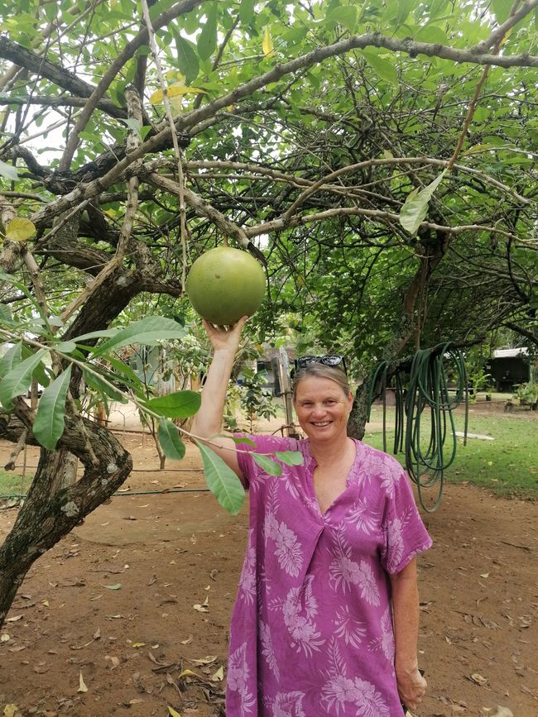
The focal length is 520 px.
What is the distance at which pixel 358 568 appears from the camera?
145 centimetres

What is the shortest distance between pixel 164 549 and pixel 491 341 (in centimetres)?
544

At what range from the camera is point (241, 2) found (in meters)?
1.86

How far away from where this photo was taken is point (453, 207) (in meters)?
3.91

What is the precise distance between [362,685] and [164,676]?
159 centimetres

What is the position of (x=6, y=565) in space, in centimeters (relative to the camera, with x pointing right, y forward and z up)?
(-93, 185, -73)

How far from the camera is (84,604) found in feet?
11.2

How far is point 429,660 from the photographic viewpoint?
2830mm

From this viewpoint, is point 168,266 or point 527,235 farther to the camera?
point 527,235

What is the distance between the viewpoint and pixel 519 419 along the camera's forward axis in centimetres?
1455

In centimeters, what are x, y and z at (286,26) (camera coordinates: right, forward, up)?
(9, 250, 159)

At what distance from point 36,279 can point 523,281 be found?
398 centimetres

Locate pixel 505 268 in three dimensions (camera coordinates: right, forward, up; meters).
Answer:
(2.04, 4.52, 0.78)

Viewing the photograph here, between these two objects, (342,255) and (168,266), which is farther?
(342,255)

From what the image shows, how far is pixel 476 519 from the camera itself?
548 centimetres

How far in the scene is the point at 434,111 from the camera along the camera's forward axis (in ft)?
9.26

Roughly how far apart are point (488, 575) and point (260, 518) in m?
3.15

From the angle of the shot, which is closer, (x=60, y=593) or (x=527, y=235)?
(x=60, y=593)

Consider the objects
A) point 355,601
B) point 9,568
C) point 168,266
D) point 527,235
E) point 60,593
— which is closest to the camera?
point 355,601

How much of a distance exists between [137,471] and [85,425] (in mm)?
6094

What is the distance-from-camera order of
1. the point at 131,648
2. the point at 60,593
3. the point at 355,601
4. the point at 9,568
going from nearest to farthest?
the point at 355,601 → the point at 9,568 → the point at 131,648 → the point at 60,593

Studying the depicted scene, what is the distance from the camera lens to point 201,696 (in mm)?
2473

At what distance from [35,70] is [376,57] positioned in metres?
1.39
